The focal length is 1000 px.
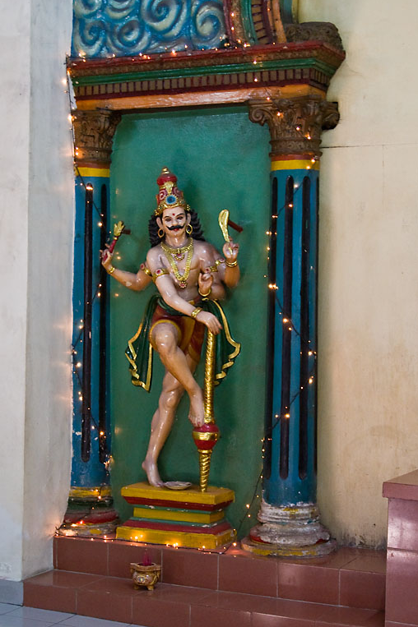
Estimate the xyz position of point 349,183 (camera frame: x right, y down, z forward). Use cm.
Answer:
(81, -75, 577)

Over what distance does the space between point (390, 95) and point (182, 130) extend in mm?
1307

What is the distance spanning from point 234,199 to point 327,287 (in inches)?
31.0

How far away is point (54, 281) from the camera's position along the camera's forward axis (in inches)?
239

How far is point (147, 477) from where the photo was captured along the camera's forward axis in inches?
240

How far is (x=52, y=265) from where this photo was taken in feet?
19.8

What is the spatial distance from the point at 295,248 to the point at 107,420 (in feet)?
5.34

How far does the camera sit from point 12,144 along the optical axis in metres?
5.84

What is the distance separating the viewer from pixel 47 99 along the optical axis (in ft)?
19.6

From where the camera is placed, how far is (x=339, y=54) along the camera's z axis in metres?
5.66

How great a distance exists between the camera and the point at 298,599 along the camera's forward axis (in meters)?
5.30

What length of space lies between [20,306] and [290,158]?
1.77m

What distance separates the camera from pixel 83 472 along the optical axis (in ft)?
20.3

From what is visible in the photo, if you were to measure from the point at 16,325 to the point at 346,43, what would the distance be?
2495mm

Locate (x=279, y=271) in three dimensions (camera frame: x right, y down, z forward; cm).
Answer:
(40, -24, 574)

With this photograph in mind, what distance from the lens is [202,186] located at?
6.13 m

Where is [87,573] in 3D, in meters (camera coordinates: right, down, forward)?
(-0.71, 1.53, 5.88)

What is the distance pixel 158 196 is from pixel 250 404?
1.34 m
